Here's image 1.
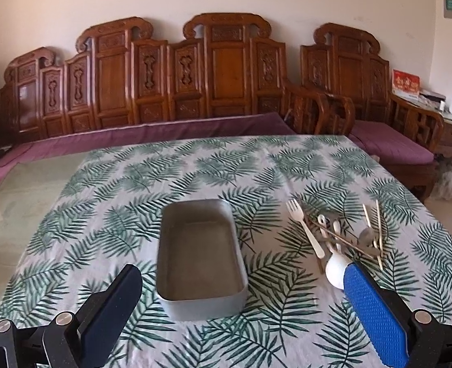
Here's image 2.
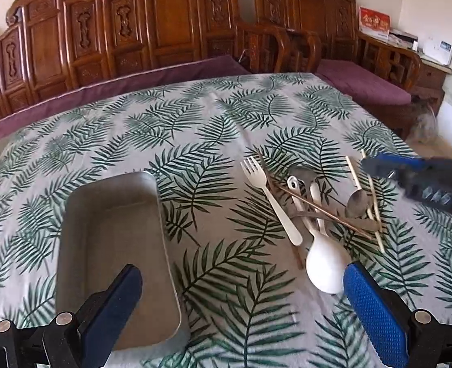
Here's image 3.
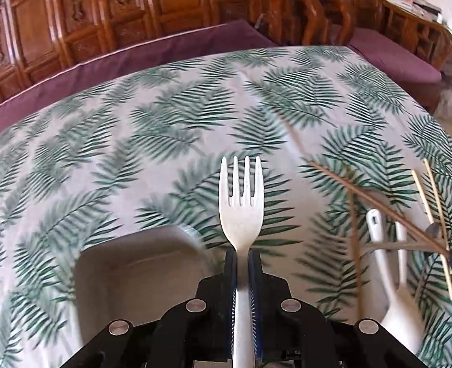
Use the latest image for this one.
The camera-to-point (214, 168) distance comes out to 12.3 inches.
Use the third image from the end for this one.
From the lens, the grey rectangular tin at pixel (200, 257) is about 16.0 inches away.
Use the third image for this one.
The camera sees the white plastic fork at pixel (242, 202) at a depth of 5.6 inches.
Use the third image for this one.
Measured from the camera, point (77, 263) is 7.3 inches away.
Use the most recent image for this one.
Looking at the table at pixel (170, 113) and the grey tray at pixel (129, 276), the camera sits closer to the grey tray.
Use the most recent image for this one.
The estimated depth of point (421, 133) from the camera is 13.7 inches.
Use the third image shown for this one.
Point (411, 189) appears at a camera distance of 10.9 inches.
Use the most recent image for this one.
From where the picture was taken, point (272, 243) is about 9.7 inches away.
